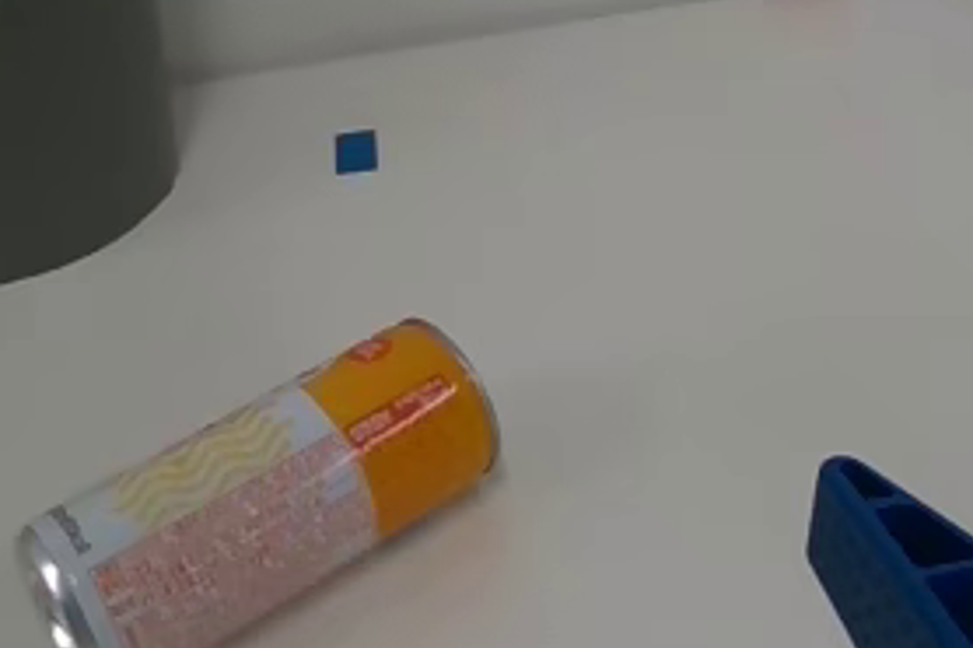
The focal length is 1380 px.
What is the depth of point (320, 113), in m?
0.661
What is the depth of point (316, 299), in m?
0.523
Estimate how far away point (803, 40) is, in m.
0.649
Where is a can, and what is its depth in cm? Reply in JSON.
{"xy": [138, 579], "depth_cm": 34.9}
